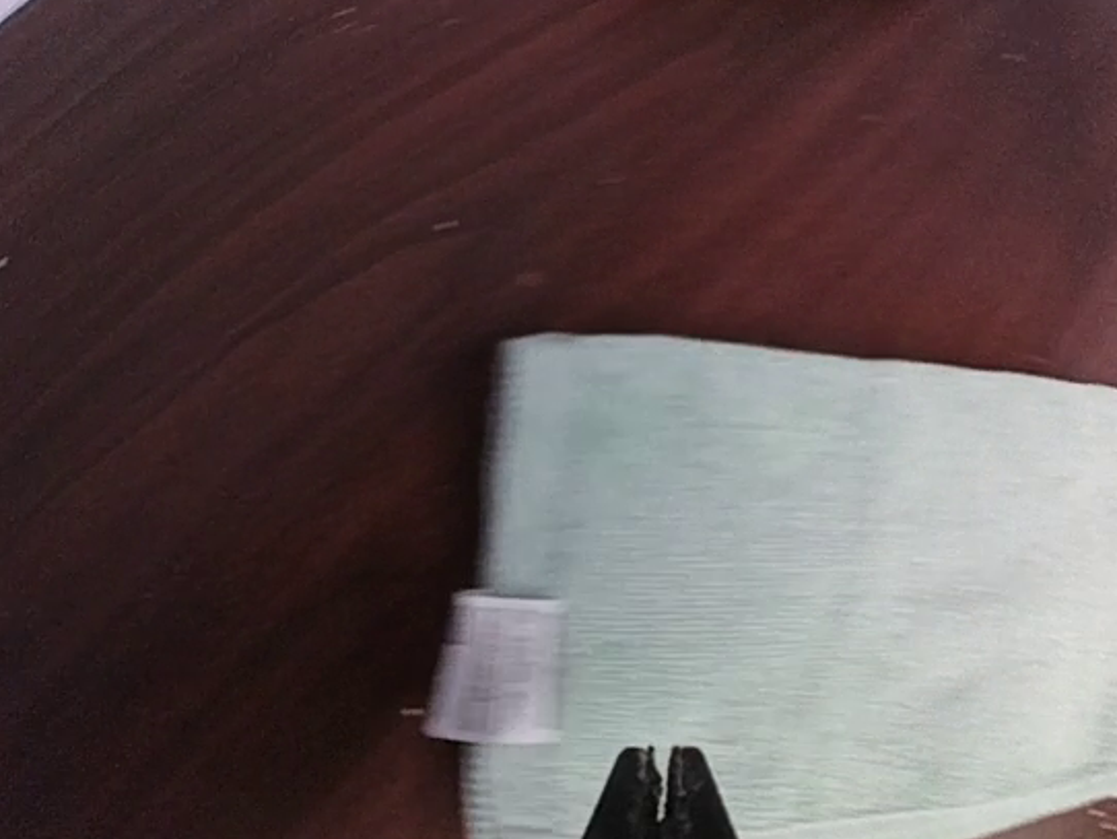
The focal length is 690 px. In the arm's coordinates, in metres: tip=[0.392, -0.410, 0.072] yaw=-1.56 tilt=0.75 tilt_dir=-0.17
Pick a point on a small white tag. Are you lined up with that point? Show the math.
Small white tag: at (499, 666)
Going straight down, the gripper lands at: (616, 729)
Offset right in the image ~ -0.027 m
Offset up in the image ~ 0.014 m
Image right, in the arm's axes = (cos(yaw), sin(yaw)) = (cos(-1.56), sin(-1.56)) = (0.011, -1.000)
Image up, in the arm's axes = (-sin(yaw), cos(yaw)) = (1.000, 0.011)
Move = offset right * image right + offset up * image up = -0.027 * (0.011, -1.000) + 0.014 * (1.000, 0.011) = (0.014, 0.027) m
New position = tip + move = (0.392, -0.410) + (0.014, 0.027) = (0.406, -0.383) m
Length of the move = sqrt(0.014**2 + 0.027**2) = 0.030 m
Lined up (within 0.02 m)? 0.030 >= 0.02, so no
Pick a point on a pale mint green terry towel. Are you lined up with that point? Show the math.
Pale mint green terry towel: at (938, 607)
Going straight down, the gripper lands at: (616, 729)
Offset right in the image ~ 0.083 m
Offset up in the image ~ 0.027 m
Image right, in the arm's axes = (cos(yaw), sin(yaw)) = (cos(-1.56), sin(-1.56)) = (0.011, -1.000)
Image up, in the arm's axes = (-sin(yaw), cos(yaw)) = (1.000, 0.011)
Move = offset right * image right + offset up * image up = 0.083 * (0.011, -1.000) + 0.027 * (1.000, 0.011) = (0.028, -0.083) m
New position = tip + move = (0.392, -0.410) + (0.028, -0.083) = (0.420, -0.493) m
Length of the move = sqrt(0.028**2 + (-0.083)**2) = 0.088 m
Lined up (within 0.02 m)? 0.088 >= 0.02, so no
